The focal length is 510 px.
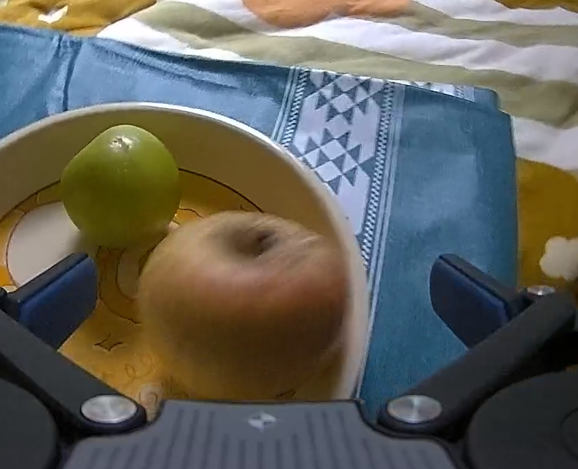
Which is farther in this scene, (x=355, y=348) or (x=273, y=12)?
(x=273, y=12)

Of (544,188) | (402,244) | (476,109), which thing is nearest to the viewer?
(402,244)

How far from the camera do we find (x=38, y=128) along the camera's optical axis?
232 mm

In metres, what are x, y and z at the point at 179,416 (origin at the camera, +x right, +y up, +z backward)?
(-0.013, -0.023, -0.061)

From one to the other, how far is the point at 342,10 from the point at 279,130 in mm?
471

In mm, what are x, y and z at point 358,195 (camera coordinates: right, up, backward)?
(36, 20, -268)

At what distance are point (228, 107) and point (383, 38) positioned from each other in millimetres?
427

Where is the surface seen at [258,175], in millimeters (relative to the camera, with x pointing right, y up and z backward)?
(-14, 28, -244)

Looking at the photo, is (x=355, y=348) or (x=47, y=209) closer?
(x=355, y=348)

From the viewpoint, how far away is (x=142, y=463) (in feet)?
0.171

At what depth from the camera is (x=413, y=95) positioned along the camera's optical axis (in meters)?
0.301

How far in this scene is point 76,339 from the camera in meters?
0.208

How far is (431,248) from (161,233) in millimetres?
128

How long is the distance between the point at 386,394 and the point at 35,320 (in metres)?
0.150

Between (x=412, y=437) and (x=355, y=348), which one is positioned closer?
(x=412, y=437)

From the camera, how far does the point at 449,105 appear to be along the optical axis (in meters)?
0.299

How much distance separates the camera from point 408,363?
8.40 inches

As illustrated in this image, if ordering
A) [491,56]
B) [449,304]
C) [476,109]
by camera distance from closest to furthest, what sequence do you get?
1. [449,304]
2. [476,109]
3. [491,56]

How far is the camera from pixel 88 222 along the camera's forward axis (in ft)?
0.705

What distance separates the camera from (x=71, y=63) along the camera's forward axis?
30.7 centimetres

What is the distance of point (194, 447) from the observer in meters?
0.056

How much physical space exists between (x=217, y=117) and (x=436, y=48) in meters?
0.496

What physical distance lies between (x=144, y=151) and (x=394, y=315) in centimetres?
13.0
